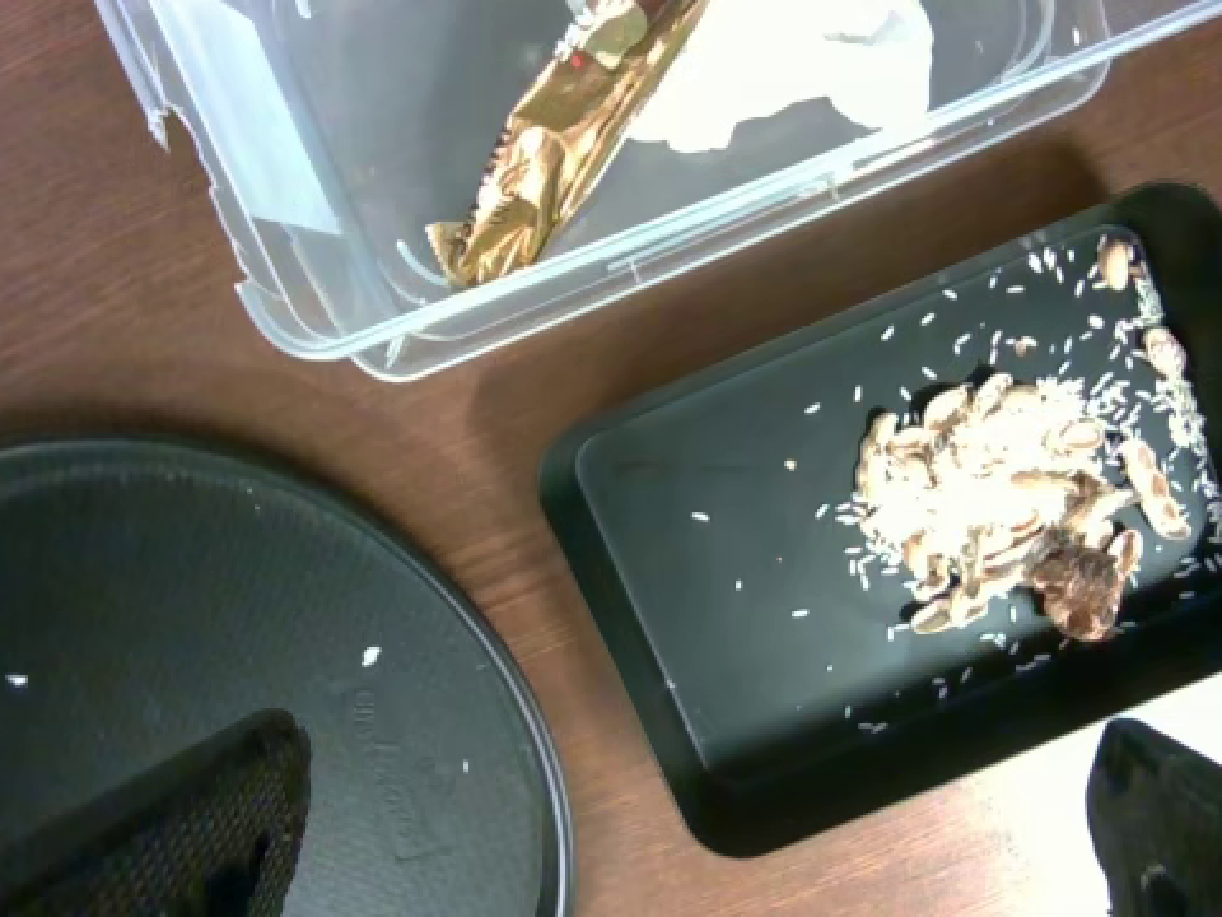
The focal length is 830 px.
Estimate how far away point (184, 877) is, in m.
0.07
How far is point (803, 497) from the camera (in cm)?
34.5
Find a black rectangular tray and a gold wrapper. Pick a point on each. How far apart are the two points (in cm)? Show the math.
Black rectangular tray: pixel (765, 686), depth ≈ 35.6 cm
Gold wrapper: pixel (584, 100), depth ≈ 28.1 cm
Offset in the image plane ≈ 23.1 cm
Depth offset = 35.6 - 28.1 = 7.5 cm
Total distance = sqrt(offset in the image plane^2 + depth offset^2) = sqrt(23.1^2 + 7.5^2) = 24.3 cm
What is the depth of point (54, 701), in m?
0.35
